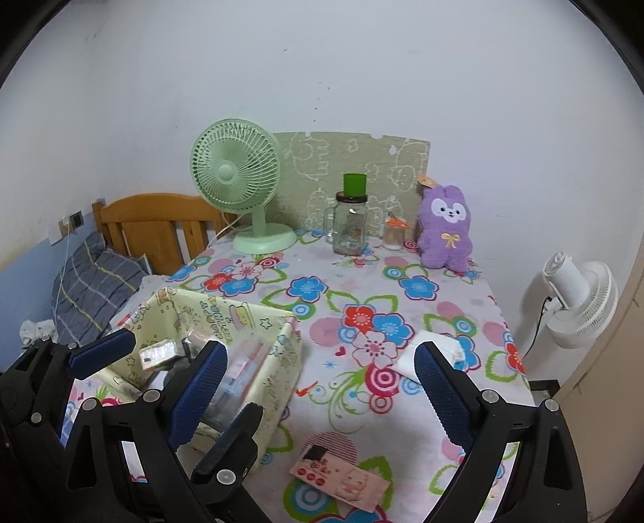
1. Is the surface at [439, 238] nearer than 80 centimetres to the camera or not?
Yes
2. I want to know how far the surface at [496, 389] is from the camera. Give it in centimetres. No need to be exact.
25 centimetres
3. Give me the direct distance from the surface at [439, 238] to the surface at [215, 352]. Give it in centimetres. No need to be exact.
53 centimetres
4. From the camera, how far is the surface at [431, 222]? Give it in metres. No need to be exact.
0.52 metres
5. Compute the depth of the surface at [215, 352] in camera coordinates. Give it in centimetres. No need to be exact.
10 centimetres
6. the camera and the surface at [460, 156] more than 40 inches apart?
No
